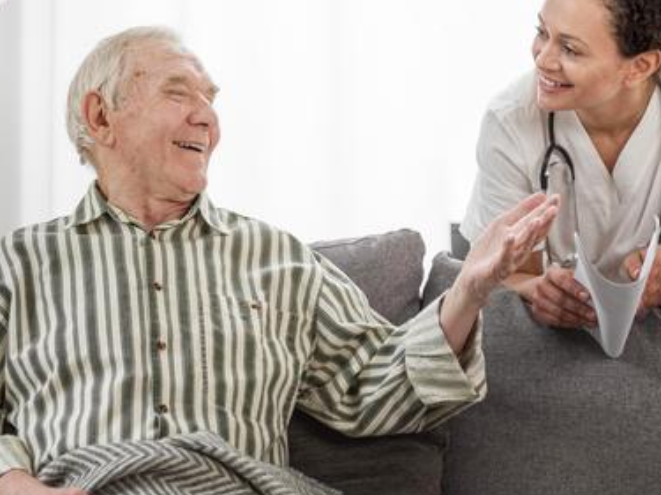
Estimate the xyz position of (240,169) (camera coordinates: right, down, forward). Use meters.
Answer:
(-0.17, -0.14, 3.37)

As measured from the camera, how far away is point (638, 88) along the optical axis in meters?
2.56

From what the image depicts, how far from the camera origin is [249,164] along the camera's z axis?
3365 mm

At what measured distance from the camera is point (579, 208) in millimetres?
2602

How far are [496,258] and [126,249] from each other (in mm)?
503

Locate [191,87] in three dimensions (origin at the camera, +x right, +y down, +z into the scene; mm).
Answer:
(-185, -213, 2392)

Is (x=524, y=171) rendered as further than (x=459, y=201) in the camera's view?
No

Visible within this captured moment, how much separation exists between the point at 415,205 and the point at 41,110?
72cm

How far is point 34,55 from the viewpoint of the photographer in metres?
3.28

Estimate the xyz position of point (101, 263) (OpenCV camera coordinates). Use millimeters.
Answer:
(-301, 21, 2366)

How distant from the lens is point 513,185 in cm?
257

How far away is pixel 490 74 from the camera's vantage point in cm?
339

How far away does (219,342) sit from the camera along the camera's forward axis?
2338 millimetres

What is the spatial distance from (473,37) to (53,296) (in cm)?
127

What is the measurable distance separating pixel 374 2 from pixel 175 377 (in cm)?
122

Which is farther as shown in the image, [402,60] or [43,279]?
[402,60]

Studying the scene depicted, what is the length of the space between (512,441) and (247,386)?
0.40 meters

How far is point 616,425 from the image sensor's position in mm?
2478

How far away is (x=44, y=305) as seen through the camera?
2.35 metres

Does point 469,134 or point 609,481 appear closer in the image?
point 609,481

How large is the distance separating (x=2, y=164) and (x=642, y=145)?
1280 mm
